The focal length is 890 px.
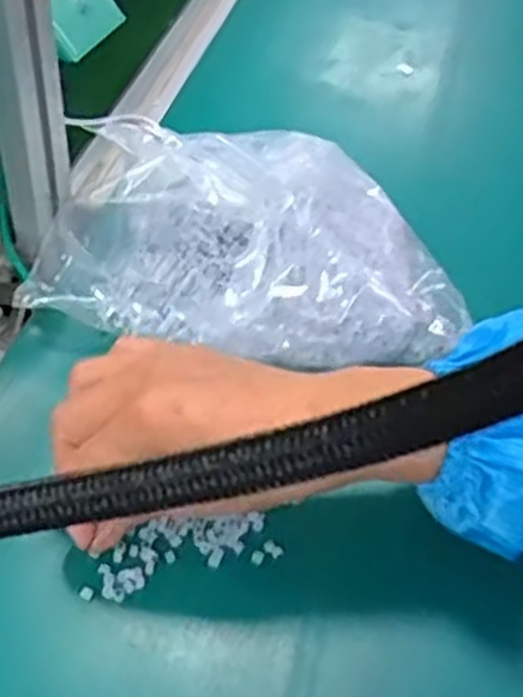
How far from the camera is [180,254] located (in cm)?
51.4

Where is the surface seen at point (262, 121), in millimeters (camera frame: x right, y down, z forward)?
(0, -184, 708)

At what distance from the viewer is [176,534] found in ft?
1.35

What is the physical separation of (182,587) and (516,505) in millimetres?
146

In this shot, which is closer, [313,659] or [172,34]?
[313,659]

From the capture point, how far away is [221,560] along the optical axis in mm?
407

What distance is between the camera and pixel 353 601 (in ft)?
1.33

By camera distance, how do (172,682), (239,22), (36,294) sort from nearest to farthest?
1. (172,682)
2. (36,294)
3. (239,22)

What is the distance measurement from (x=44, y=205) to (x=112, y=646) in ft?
0.73

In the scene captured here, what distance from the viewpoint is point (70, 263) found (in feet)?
1.57

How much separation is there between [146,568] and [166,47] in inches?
17.62

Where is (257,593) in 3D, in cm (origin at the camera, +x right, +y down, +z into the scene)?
(-0.2, 10.5, 40.1)

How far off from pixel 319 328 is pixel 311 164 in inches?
4.29

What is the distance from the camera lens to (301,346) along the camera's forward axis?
47.0 centimetres

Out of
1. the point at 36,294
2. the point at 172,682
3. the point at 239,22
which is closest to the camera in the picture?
the point at 172,682

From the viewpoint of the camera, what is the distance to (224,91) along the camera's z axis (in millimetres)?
681

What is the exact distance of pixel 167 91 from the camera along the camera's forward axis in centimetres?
64.4

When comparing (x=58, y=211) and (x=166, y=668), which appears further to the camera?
(x=58, y=211)

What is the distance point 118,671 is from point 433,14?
616 mm

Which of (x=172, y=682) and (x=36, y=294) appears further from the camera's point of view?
(x=36, y=294)

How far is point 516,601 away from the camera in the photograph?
406mm

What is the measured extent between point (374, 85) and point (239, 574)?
0.45 metres

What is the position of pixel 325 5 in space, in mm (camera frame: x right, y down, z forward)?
(54, -291, 733)
